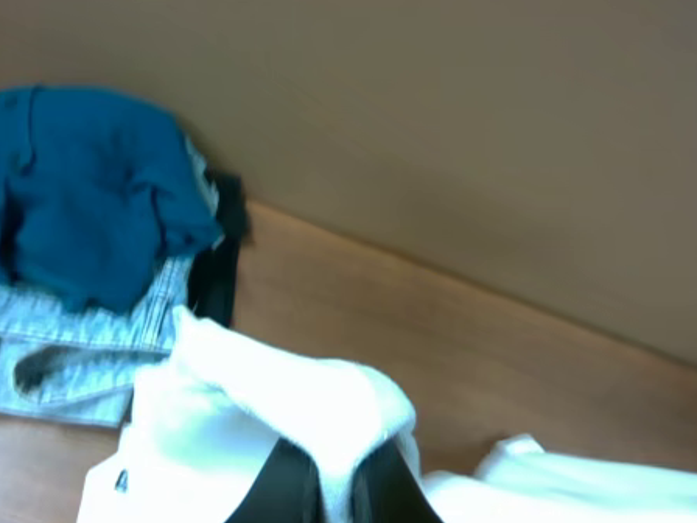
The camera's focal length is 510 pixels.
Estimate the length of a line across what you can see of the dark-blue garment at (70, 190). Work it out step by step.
Physical size: about 18.1 cm
Edge pixels: (38, 284), (105, 91)
Size in pixels = sqrt((105 - 38)^2 + (284 - 91)^2) = 204 px
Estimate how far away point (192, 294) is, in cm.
49.4
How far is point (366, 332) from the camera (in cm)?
57.1
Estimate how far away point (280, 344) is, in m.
0.533
